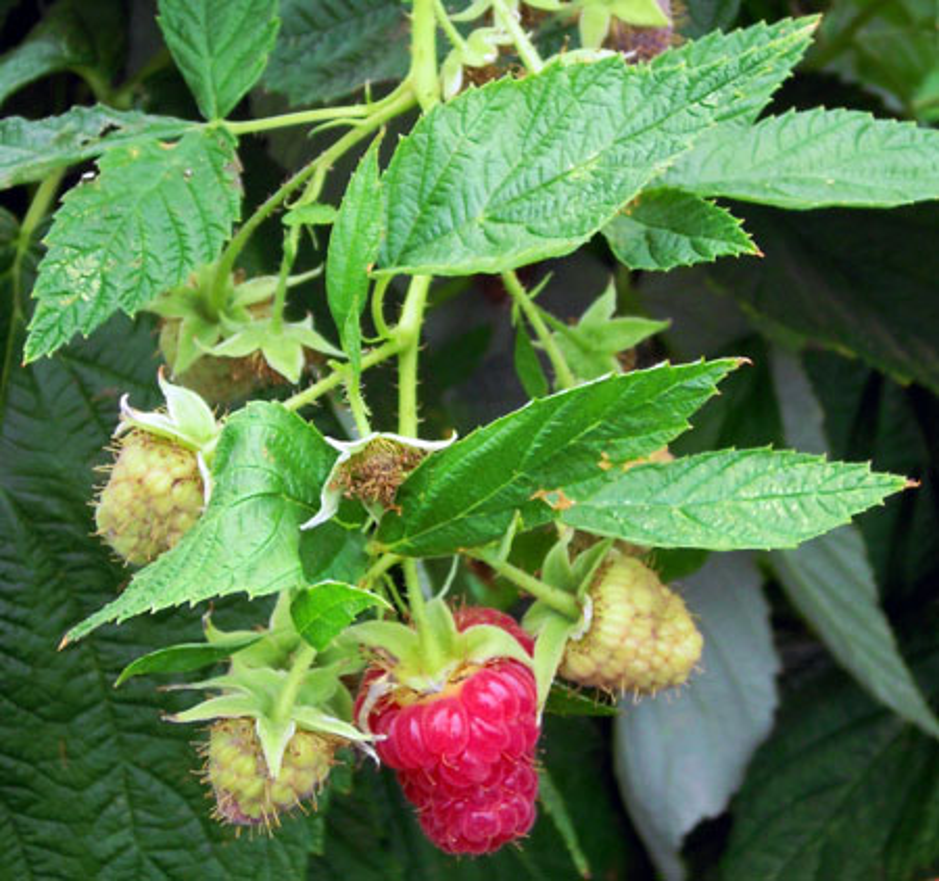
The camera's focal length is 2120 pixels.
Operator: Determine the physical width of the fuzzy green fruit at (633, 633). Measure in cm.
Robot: roughly 1.4 centimetres
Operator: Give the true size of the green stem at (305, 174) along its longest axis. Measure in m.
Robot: roughly 0.029 metres
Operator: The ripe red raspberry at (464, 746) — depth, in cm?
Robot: roughly 21.4 centimetres
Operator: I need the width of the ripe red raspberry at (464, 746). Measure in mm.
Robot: roughly 16 millimetres
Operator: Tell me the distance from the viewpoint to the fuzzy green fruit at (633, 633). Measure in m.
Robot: roughly 0.225 metres
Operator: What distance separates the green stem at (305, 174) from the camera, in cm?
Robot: roughly 22.9 centimetres
